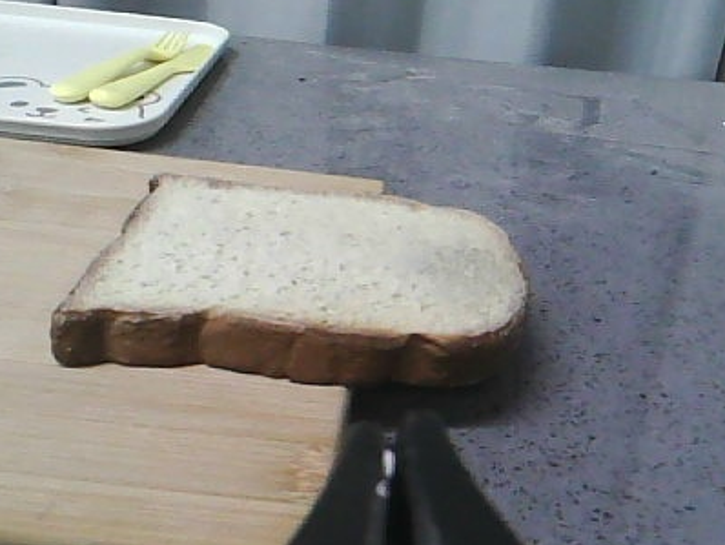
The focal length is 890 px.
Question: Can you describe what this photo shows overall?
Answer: A slice of bread lies partly on a light wooden board and partly over a grey speckled surface. Behind it, at the upper left, is a white tray holding a pale yellow fork and another matching utensil. The dark tips of a gripper show at the bottom edge.

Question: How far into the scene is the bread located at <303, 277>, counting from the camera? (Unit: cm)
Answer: 28.3

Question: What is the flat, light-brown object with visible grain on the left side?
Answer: It is a wooden board.

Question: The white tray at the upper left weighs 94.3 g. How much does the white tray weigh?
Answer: The white tray weighs 94.3 g.

